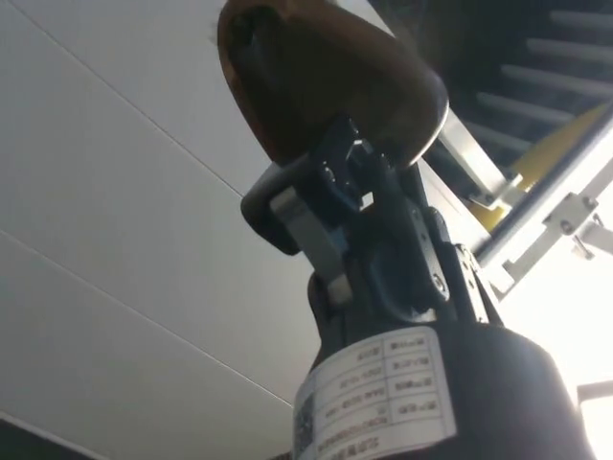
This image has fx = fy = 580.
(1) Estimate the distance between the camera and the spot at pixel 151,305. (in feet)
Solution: 5.0
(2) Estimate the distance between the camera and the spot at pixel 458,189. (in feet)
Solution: 8.3
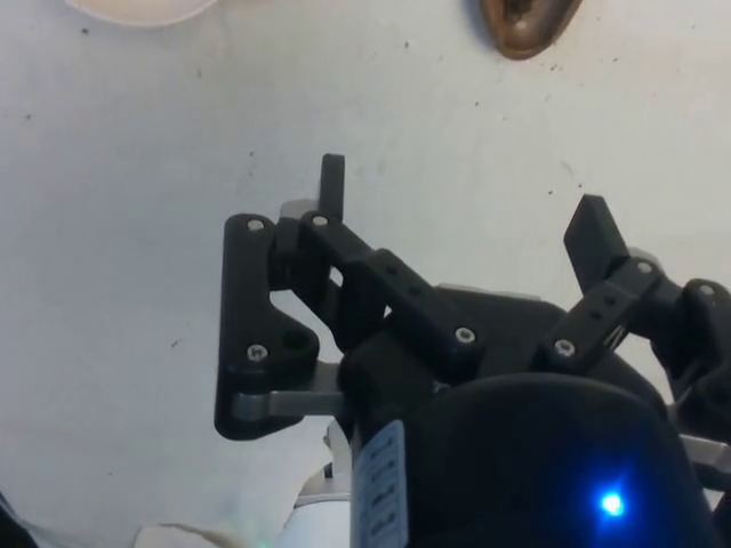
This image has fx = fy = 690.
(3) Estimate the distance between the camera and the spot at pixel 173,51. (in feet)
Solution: 1.4
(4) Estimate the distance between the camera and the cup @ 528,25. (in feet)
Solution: 1.3
